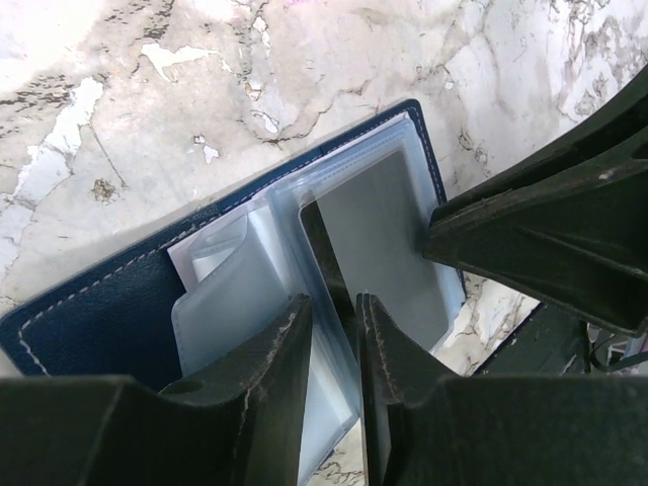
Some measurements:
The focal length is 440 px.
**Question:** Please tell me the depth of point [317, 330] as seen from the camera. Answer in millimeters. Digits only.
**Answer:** 156

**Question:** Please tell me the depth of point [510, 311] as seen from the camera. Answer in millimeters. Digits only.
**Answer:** 259

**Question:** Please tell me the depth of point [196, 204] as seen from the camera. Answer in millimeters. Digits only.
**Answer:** 129

